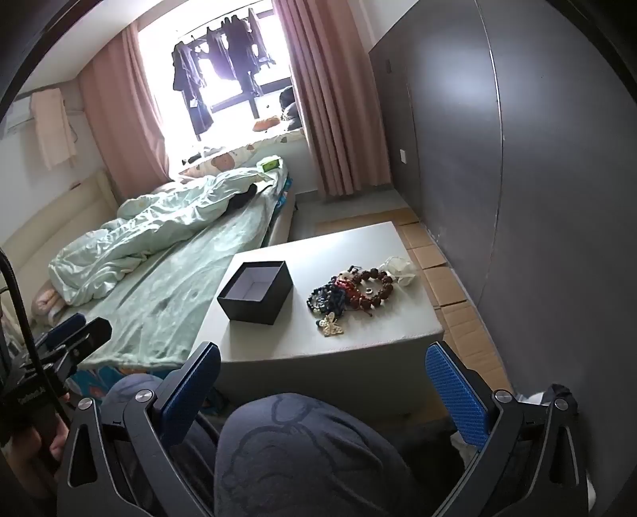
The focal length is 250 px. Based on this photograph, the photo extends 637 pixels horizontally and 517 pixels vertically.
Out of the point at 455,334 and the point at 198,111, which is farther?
the point at 198,111

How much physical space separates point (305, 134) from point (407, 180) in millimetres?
854

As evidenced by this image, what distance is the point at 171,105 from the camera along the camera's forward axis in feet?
5.62

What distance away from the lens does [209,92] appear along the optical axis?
6.599 ft

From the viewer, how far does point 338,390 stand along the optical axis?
1.344 feet

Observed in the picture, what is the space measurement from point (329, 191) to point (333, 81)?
0.88 metres

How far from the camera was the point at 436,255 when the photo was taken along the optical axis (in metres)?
1.13

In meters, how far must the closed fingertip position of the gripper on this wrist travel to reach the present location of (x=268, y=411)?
0.14

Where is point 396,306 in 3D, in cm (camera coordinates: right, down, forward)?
(12.1, 5.3, 38.2)

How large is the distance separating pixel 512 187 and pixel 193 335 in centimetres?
83.8

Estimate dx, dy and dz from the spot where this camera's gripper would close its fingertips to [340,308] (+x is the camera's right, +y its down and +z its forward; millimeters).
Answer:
(29, 20, 272)

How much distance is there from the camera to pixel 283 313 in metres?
0.44

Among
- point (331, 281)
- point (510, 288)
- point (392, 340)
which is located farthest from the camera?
point (510, 288)

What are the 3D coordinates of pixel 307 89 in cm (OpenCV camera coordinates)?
(-10.5, -129.2, 136.0)

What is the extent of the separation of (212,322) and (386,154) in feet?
5.81

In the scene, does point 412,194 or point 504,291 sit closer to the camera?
point 504,291

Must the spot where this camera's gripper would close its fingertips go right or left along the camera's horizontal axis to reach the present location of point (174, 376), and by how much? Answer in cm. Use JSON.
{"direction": "left", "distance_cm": 5.7}

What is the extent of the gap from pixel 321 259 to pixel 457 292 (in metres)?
0.68

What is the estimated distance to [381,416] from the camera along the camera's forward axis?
516 mm

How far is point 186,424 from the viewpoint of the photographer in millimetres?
68

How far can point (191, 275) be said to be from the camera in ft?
2.05

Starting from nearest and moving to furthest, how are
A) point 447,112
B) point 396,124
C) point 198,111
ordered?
point 447,112
point 396,124
point 198,111

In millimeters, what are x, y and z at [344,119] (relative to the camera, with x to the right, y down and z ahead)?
(164, -1106, 1505)

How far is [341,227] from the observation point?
5.154 ft

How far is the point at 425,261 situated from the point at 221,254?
908mm

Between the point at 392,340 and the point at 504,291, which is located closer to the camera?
the point at 392,340

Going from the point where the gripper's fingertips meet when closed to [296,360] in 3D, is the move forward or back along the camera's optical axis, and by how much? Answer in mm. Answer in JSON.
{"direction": "forward", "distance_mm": 224}
